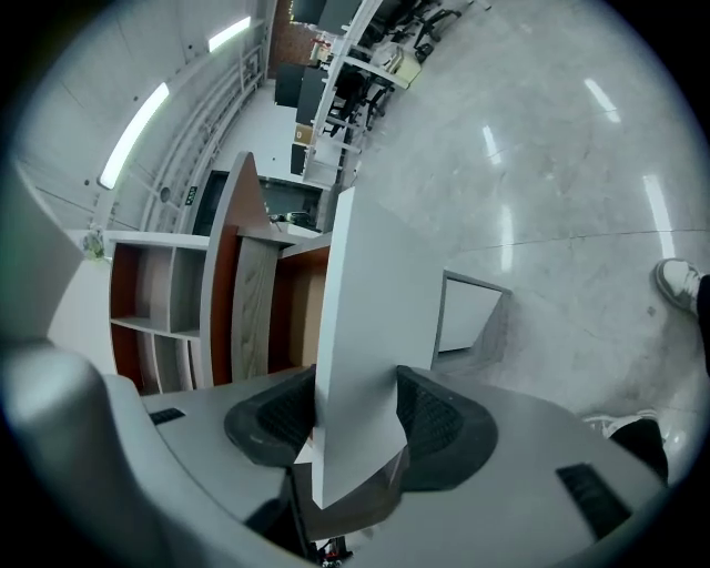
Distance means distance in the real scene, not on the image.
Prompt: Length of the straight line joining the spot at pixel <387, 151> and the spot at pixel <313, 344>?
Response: 182.6 cm

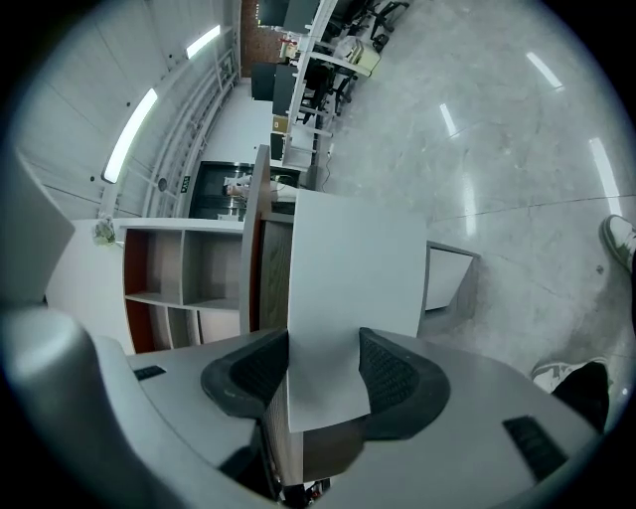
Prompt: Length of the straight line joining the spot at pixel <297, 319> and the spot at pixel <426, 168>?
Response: 91.3 cm

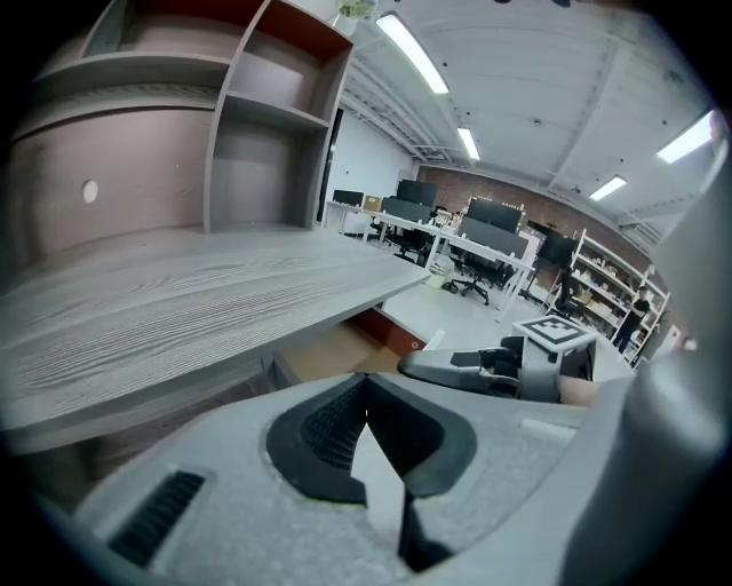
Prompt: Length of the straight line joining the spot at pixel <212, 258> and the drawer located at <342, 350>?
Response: 23.5 cm

